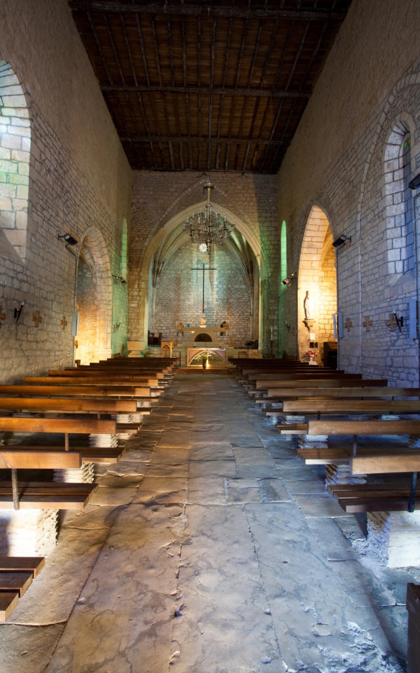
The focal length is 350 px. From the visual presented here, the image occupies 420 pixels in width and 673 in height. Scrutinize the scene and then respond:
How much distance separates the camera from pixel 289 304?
11.3m

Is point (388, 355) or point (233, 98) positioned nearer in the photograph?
point (388, 355)

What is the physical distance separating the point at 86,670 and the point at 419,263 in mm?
5103

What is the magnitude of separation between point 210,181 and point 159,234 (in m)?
2.75

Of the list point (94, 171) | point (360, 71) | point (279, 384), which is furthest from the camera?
point (94, 171)

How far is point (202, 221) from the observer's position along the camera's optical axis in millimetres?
12836

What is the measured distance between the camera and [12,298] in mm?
4988

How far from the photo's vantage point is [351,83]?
6789 mm

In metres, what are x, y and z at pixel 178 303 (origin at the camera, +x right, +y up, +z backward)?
(-1.87, 1.95, -20.75)

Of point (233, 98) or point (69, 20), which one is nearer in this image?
point (69, 20)

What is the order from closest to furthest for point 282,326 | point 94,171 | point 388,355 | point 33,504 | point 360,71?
point 33,504 → point 388,355 → point 360,71 → point 94,171 → point 282,326

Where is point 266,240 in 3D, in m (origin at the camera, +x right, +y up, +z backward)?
(2.09, 3.58, -13.15)

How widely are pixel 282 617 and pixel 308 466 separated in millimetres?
1790

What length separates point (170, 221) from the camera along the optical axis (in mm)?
13406

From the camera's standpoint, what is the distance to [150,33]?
7.70 metres

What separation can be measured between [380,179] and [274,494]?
536 centimetres

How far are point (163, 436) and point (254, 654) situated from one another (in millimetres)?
2885

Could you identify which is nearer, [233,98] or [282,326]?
[233,98]

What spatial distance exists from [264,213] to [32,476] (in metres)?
12.3

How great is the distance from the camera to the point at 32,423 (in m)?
2.22

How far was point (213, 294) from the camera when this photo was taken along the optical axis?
20.8 metres

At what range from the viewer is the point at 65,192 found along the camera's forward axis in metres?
7.00

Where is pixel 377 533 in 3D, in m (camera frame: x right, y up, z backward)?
(0.88, -1.03, -1.86)
